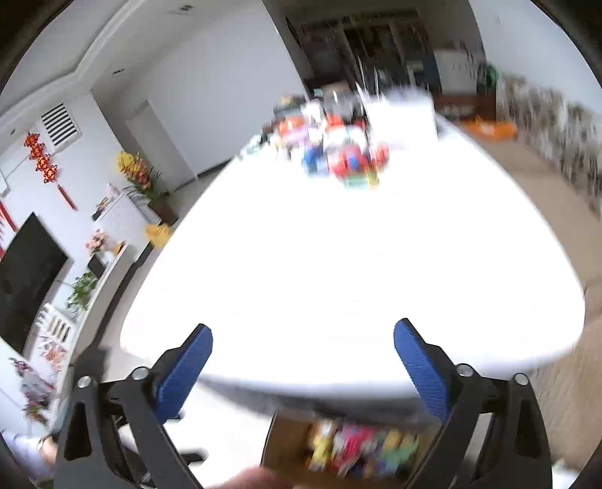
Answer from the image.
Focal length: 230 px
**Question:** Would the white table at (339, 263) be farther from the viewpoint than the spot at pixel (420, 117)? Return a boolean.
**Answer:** False

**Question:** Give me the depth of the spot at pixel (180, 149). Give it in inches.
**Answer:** 123.7 inches, roughly.

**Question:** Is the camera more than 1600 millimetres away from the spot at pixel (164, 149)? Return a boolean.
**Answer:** True

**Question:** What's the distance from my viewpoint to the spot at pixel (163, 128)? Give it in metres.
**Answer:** Around 2.853 metres.

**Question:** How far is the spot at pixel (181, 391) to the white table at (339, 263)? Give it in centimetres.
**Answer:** Looks like 23.0 centimetres.

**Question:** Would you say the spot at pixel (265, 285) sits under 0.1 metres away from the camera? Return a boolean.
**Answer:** False

